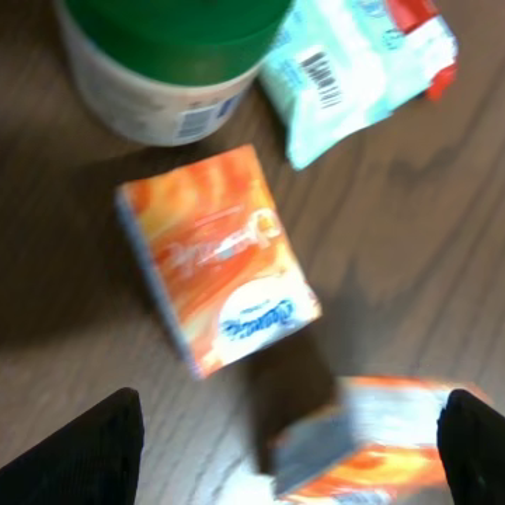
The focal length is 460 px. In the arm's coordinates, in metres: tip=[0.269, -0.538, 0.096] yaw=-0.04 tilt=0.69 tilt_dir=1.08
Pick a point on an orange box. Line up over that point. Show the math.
Orange box: at (233, 293)
Going straight down, the gripper lands at: (217, 376)
Error right in the image ≈ 0.004 m
Error up in the image ≈ 0.029 m
Image right, in the arm's axes = (cos(yaw), sin(yaw)) = (cos(-0.04), sin(-0.04)) = (0.999, -0.040)
Image up, in the arm's axes = (-sin(yaw), cos(yaw)) = (0.040, 0.999)
Move = error right * image right + error up * image up = 0.004 * (0.999, -0.040) + 0.029 * (0.040, 0.999) = (0.005, 0.029) m
Goal = tip + move = (0.269, -0.538) + (0.005, 0.029) = (0.274, -0.509) m
Distance to move = sqrt(0.005^2 + 0.029^2) = 0.029 m
Lined up before the move (within 0.02 m)? 0.029 >= 0.02, so no
